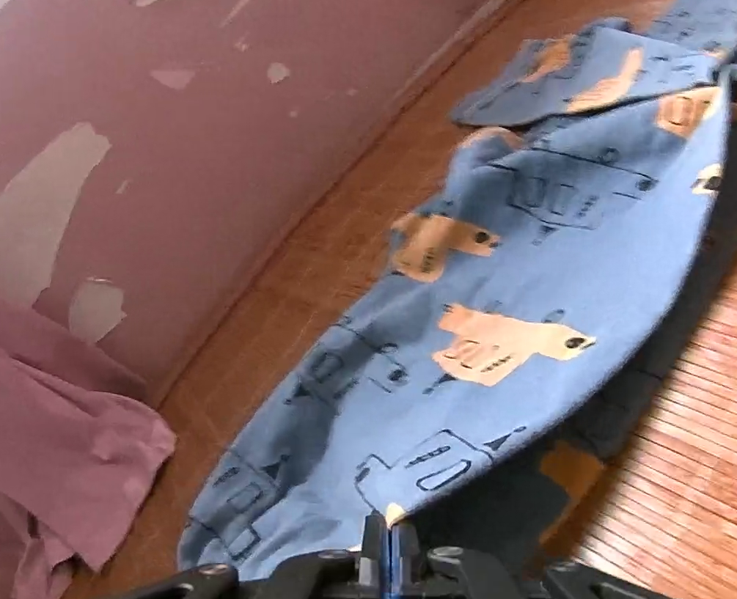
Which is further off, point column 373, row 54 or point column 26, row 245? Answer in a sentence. Of point column 373, row 54 and point column 26, row 245, the more distant from the viewpoint is point column 373, row 54.
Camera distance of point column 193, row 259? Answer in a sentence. Along the camera's viewing axis, point column 193, row 259 is 64.9 cm out.
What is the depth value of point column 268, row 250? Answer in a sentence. Point column 268, row 250 has a depth from the camera of 68.6 cm.
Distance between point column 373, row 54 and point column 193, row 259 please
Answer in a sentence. Point column 373, row 54 and point column 193, row 259 sit about 37.2 cm from each other.
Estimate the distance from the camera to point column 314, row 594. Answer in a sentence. The depth of point column 314, row 594 is 8.1 cm.
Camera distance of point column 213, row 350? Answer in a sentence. Judging by eye, point column 213, row 350 is 59.1 cm from the camera.
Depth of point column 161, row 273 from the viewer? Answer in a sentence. Point column 161, row 273 is at a depth of 63.3 cm.
